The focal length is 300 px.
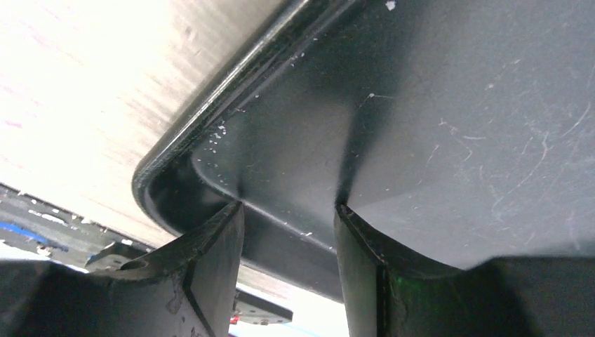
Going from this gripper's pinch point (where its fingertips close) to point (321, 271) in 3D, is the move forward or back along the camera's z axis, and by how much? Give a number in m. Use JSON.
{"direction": "forward", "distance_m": 0.038}

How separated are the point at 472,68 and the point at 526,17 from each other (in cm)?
1.6

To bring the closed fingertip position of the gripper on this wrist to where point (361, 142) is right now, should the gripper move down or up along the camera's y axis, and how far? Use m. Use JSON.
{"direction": "up", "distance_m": 0.029}

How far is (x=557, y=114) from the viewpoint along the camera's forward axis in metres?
0.09

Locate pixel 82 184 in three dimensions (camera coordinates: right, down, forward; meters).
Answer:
(-0.115, 0.007, 0.164)

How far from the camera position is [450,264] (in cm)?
18.7

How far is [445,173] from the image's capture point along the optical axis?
12.1 centimetres

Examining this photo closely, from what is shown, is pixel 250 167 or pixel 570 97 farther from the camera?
pixel 250 167

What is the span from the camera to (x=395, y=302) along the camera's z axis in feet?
0.20

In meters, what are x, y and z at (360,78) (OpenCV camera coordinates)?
(0.020, -0.028, 0.091)

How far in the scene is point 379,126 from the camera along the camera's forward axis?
105 mm

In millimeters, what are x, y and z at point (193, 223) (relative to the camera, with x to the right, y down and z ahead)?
(-48, 25, 146)

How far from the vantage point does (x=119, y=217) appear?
19.2 cm

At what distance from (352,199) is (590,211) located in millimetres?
101

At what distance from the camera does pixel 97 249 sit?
0.793ft

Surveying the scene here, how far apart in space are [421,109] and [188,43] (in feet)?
0.25

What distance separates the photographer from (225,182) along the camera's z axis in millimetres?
143

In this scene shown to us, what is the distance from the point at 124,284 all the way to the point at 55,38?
0.09 m

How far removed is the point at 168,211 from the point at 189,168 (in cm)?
2.2

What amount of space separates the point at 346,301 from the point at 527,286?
9.1 centimetres

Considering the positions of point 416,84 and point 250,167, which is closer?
point 416,84

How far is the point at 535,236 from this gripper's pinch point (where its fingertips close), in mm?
125

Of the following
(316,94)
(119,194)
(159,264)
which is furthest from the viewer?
(119,194)

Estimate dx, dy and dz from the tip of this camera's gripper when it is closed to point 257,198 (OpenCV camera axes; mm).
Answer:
(-15, -5, 2)

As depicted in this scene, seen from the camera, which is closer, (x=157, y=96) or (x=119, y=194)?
(x=157, y=96)

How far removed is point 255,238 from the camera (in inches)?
6.43

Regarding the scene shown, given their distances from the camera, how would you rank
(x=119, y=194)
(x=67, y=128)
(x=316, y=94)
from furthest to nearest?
1. (x=119, y=194)
2. (x=67, y=128)
3. (x=316, y=94)
